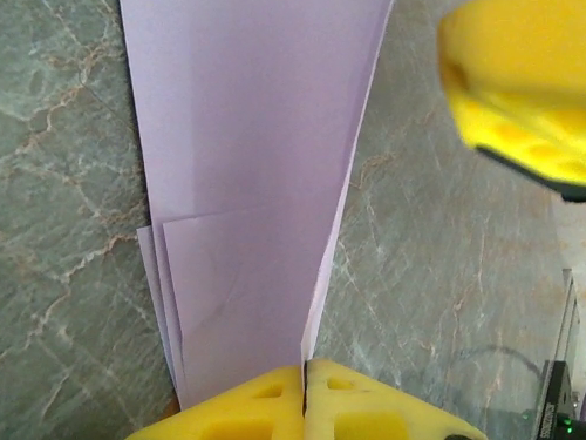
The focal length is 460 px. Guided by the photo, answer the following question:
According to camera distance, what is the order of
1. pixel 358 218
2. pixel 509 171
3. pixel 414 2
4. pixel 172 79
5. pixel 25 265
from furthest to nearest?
1. pixel 509 171
2. pixel 414 2
3. pixel 358 218
4. pixel 172 79
5. pixel 25 265

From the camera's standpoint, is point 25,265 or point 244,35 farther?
point 244,35

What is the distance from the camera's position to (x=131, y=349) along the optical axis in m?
0.081

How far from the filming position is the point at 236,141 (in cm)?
10.0

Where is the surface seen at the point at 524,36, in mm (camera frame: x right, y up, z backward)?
(45, 35, -86)

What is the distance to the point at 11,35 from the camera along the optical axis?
7.0 centimetres

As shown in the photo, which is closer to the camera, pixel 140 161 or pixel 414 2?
pixel 140 161

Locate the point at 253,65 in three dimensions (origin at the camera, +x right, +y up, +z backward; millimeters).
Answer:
(-9, 36, -106)

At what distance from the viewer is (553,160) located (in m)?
0.116

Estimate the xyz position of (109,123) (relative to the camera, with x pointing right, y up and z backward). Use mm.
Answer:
(-32, 17, -81)

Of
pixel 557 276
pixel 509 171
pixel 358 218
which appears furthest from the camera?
pixel 557 276

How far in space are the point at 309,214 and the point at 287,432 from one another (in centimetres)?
5.9

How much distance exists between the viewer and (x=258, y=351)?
0.097m

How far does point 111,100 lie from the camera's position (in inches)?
3.23

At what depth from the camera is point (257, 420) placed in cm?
7.1

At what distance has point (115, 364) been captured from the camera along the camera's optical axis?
0.256ft

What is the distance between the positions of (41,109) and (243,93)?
43mm

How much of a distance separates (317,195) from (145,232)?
47 millimetres

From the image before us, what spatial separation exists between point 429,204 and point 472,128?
9.4 cm

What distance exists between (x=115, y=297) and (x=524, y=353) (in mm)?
328

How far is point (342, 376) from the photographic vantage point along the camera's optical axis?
0.271 ft

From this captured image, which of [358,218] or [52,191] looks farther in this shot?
[358,218]

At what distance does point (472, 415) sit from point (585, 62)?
0.624 ft
